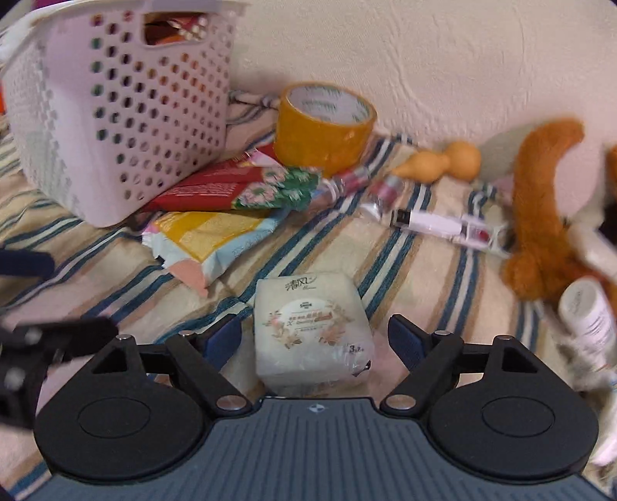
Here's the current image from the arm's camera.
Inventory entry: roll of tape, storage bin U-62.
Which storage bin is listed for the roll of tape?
The roll of tape is listed under storage bin U-62.

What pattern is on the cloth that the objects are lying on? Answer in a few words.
Stripes

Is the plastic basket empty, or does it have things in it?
The basket has things in it.

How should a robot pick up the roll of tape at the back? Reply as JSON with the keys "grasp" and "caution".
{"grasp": "close the fingers gently on opposite sides of the roll", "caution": "avoid knocking the items lying next to it"}

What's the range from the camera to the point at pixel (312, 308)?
About 125 mm.

